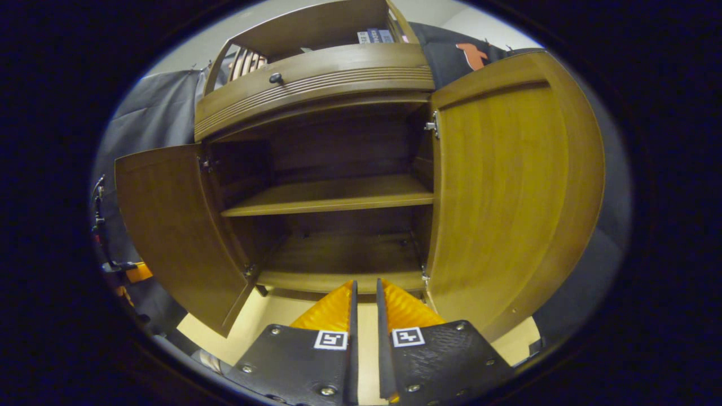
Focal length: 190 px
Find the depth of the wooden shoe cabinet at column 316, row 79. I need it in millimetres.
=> 220 mm
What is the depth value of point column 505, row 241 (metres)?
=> 0.135 m
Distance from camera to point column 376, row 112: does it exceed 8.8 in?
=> yes
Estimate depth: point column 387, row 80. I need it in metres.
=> 0.218 m
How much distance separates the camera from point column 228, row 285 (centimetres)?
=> 34.3 cm
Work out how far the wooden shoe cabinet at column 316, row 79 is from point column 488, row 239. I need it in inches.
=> 14.2 in
